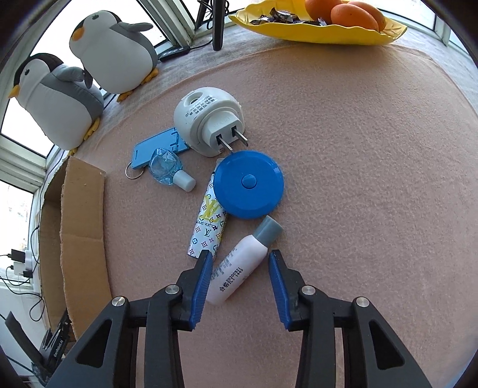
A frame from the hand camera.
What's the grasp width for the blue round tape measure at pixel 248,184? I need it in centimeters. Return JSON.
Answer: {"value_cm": 4.8}
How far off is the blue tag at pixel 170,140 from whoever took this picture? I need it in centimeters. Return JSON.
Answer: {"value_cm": 17.2}
